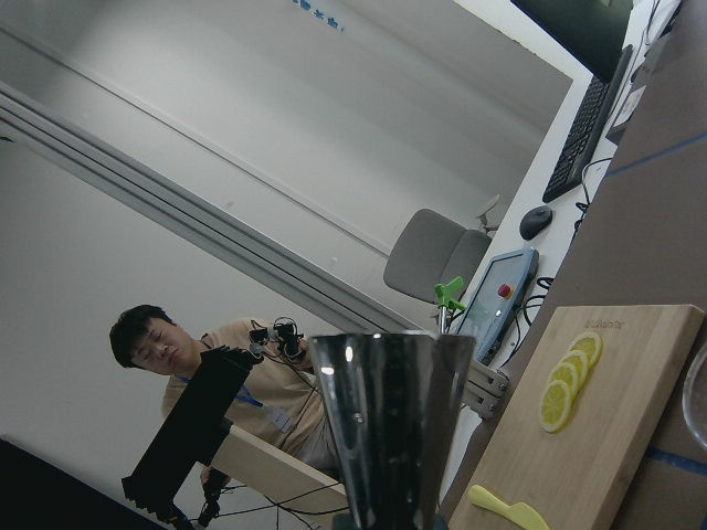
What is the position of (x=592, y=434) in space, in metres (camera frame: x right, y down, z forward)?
(0.238, 0.167, 0.513)

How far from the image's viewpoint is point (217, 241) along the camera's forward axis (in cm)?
71.4

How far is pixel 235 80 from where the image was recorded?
2.752 meters

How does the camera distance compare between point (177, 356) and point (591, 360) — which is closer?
point (591, 360)

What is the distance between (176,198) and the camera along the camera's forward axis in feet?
2.330

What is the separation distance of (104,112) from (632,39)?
7.808 feet

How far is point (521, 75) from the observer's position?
93.77 inches

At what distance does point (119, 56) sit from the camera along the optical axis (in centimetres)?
266.7

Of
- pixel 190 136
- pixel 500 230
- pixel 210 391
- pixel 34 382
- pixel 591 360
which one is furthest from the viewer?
pixel 190 136

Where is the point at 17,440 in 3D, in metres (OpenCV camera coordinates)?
(-1.546, 0.790, 2.343)

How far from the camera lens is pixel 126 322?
5.600 ft

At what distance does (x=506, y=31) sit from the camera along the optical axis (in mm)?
2240

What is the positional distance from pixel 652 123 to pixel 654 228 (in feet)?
0.790

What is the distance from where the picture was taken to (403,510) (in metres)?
0.124

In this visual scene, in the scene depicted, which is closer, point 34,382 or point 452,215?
point 34,382

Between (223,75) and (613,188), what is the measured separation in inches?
95.26

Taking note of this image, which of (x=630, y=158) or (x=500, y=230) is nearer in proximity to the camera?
(x=630, y=158)

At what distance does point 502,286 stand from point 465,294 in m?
0.294

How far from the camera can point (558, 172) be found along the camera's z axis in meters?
1.286

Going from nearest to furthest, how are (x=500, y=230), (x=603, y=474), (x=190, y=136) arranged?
(x=603, y=474), (x=500, y=230), (x=190, y=136)

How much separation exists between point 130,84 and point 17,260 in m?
1.041

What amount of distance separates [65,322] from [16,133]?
203.9 cm

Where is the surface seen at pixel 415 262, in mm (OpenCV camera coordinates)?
(277, -26, 2305)
